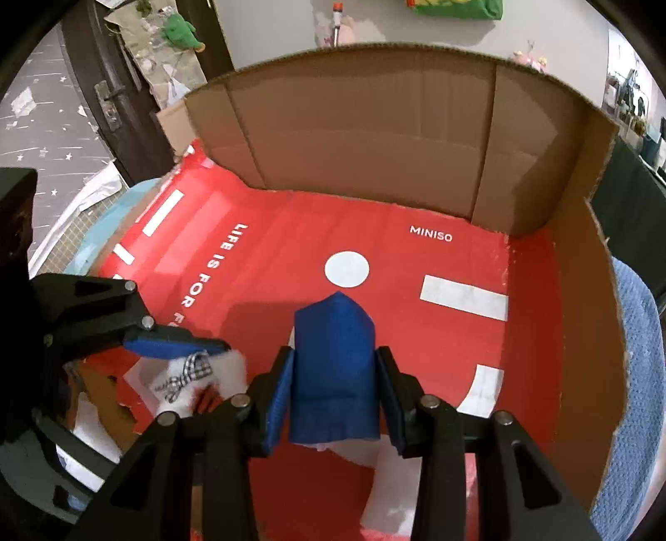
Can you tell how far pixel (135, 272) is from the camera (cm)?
19.1 centimeters.
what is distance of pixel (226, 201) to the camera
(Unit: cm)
24.7 centimeters.
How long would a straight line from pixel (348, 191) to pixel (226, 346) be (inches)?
6.6 inches.
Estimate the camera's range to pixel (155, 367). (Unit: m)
0.153 meters.
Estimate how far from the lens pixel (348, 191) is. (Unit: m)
0.221 meters.
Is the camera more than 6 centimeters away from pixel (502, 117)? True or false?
True.
